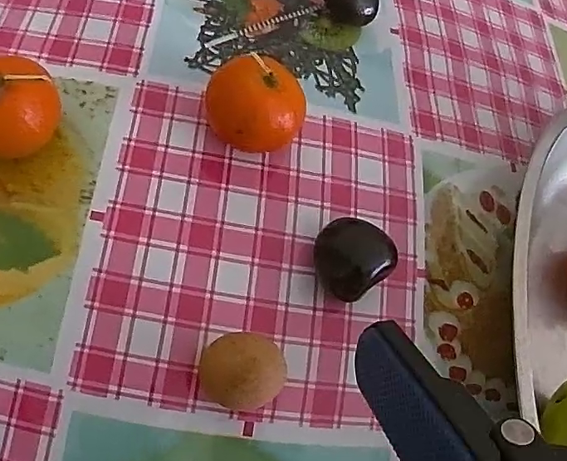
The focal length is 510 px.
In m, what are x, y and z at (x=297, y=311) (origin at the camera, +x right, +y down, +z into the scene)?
(0.006, 0.029, 0.185)

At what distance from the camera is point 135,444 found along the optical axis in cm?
15.2

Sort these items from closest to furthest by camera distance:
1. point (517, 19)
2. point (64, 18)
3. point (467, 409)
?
point (467, 409) → point (64, 18) → point (517, 19)

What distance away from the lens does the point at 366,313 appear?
0.634ft

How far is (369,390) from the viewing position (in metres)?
0.113

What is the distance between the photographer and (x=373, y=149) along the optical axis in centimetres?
21.8

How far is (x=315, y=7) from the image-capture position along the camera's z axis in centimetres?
24.1

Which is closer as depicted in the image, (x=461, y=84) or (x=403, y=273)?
(x=403, y=273)

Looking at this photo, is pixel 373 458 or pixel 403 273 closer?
pixel 373 458

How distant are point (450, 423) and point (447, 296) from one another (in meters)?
0.129

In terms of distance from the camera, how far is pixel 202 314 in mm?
174

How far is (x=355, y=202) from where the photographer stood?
20.7 centimetres

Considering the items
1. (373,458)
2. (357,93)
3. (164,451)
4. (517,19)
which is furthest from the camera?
(517,19)

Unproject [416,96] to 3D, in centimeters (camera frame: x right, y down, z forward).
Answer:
(6.7, -6.2, 23.9)

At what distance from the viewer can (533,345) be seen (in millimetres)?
210

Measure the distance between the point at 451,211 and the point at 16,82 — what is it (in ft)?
0.602

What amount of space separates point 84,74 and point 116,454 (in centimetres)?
14.8

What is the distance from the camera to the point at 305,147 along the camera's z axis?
0.208 meters

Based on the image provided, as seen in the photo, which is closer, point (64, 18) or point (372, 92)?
point (64, 18)

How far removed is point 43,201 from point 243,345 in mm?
88

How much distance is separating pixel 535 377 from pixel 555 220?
79 millimetres

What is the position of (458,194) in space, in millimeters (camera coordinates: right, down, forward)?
(81, -14, 225)
